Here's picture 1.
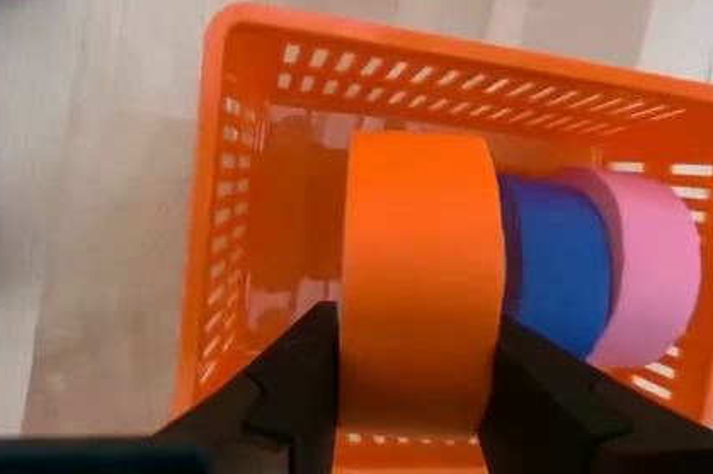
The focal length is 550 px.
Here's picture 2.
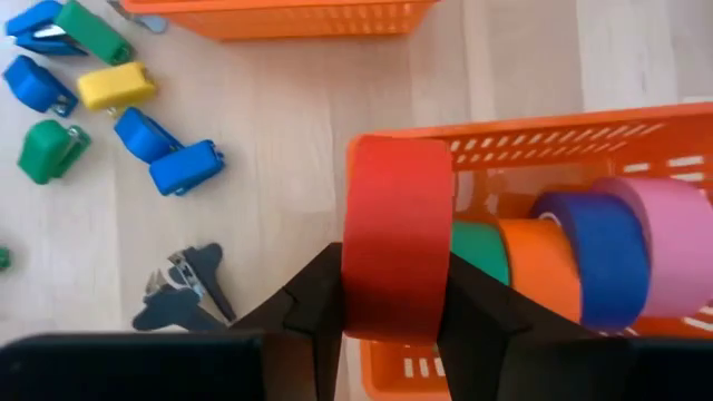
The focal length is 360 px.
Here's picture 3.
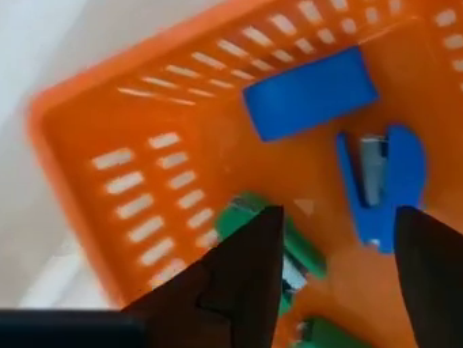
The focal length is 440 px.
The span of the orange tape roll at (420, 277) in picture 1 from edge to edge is 2.4 centimeters.
